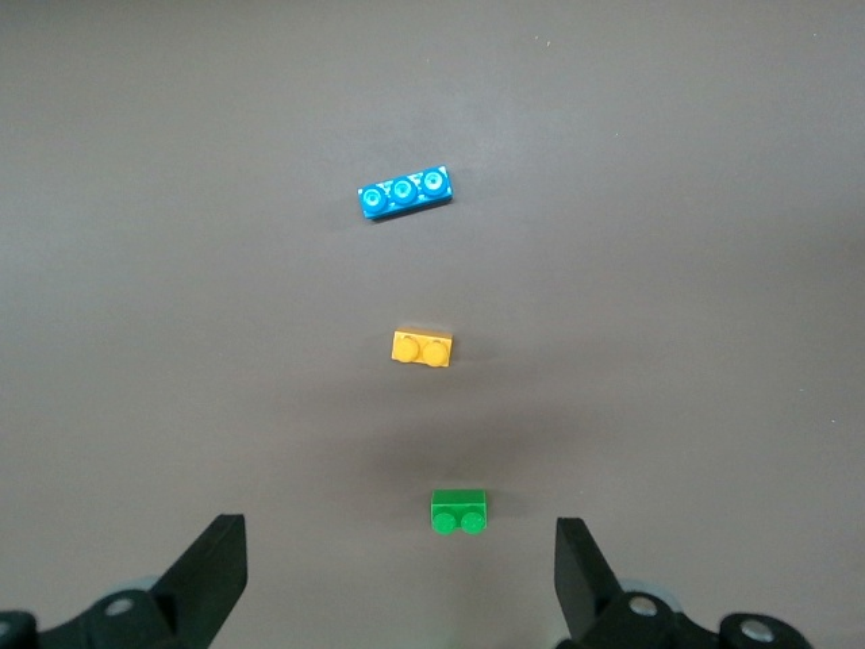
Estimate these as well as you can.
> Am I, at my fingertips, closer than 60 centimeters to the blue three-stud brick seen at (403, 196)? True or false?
True.
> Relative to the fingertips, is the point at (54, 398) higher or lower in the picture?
Higher.
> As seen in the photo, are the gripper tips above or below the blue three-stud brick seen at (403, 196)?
Below.
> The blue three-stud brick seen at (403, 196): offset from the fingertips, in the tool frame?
Left: 2.4 centimeters, up: 16.5 centimeters, forward: 38.5 centimeters.
